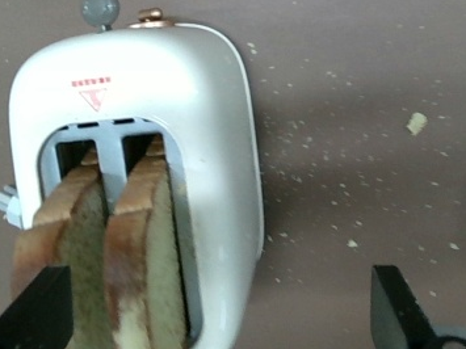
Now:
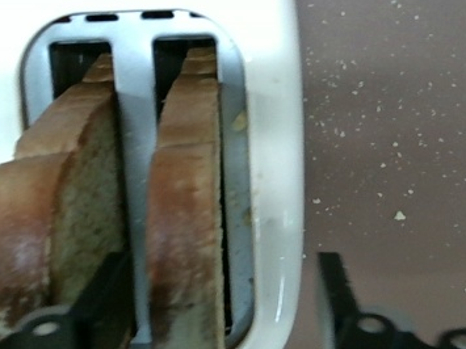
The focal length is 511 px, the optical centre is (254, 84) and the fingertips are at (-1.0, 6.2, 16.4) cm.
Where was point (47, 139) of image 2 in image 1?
[52, 212]
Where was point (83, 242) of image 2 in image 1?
[77, 275]
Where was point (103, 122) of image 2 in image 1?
[91, 194]
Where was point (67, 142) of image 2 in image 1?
[63, 213]
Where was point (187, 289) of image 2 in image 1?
[127, 300]
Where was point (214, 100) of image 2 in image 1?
[160, 177]
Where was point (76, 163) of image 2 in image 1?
[70, 226]
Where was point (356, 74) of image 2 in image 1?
[305, 131]
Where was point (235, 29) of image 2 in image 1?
[173, 128]
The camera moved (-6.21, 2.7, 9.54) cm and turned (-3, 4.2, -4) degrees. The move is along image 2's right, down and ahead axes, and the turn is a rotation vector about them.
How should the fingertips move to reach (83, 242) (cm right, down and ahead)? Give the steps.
Match in image 1: (77, 275)
Lens distortion: small
Corrected for the turn = (77, 275) rotated by (3, -4.2, 4) degrees = (25, 236)
Disparity in x = 25 - 83 = -58 px
Pixels from centre = 25 - 254 = -229 px
Depth = (focal length × move right - pixels from centre × move ahead) / disparity = (511 × (-6.21) - (-229) × 9.54) / (-58) = (-3173.31 - (-2184.66)) / (-58) = -988.65 / (-58) = 17.0 cm
Right of the camera = (x - centre x) × depth / focal length = (83 - 254) × 17.0 / 511 = -5.7 cm
Down from the camera = (y - centre y) × depth / focal length = (242 - 84) × 17.0 / 511 = 5.3 cm
Offset = (right, down, depth) - fingertips = (-5.7, 5.3, 17.0) - (-1.0, 6.2, 16.4) = (-4.7, -0.9, 0.6) cm
Between the fingers? maybe
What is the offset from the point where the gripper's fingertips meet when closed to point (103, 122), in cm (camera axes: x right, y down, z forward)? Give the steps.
Match in image 1: (91, 194)
Lens distortion: small
Corrected for the turn = (91, 194) rotated by (3, -4.2, 4) degrees = (44, 156)
Disparity in x = 44 - 103 = -59 px
Pixels from centre = 44 - 254 = -210 px
Depth = (focal length × move right - pixels from centre × move ahead) / disparity = (511 × (-6.21) - (-210) × 9.54) / (-59) = (-3173.31 - (-2003.4)) / (-59) = -1169.91 / (-59) = 19.8 cm
Right of the camera = (x - centre x) × depth / focal length = (103 - 254) × 19.8 / 511 = -5.9 cm
Down from the camera = (y - centre y) × depth / focal length = (122 - 84) × 19.8 / 511 = 1.5 cm
Offset = (right, down, depth) - fingertips = (-5.9, 1.5, 19.8) - (-1.0, 6.2, 16.4) = (-4.9, -4.7, 3.4) cm
Between the fingers? no
